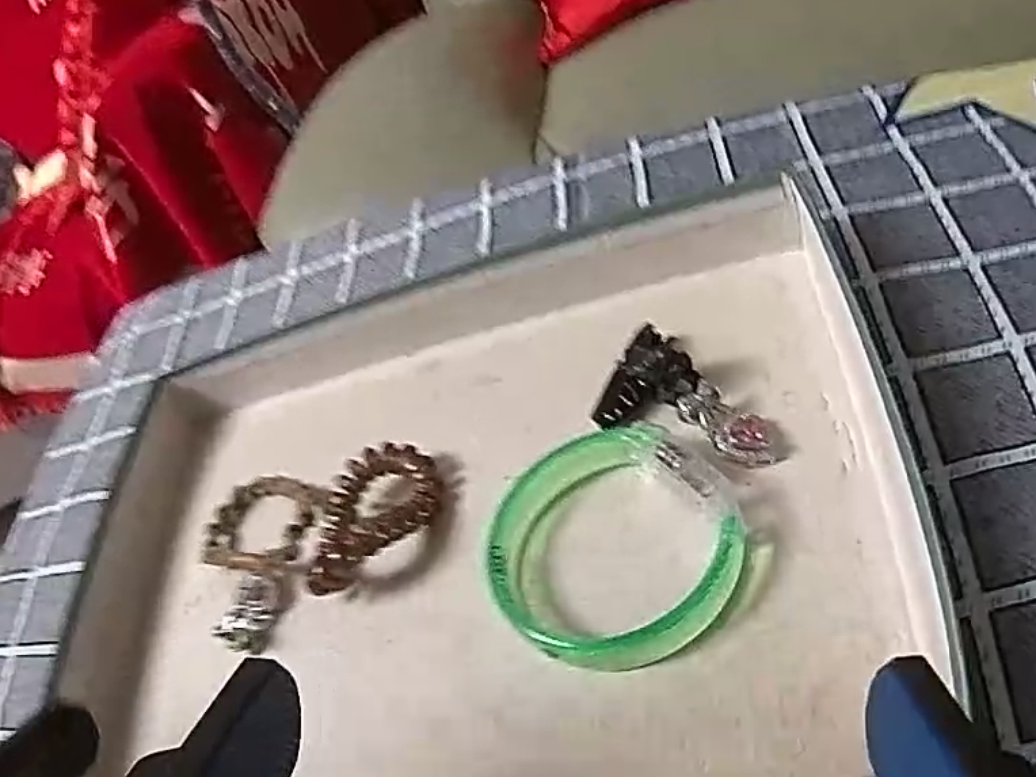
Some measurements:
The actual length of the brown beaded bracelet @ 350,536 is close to 5cm.
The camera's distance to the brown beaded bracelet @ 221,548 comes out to 30cm.
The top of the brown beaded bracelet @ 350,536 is 2cm above the work surface.
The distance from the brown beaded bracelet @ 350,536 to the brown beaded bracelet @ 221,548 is 7cm.
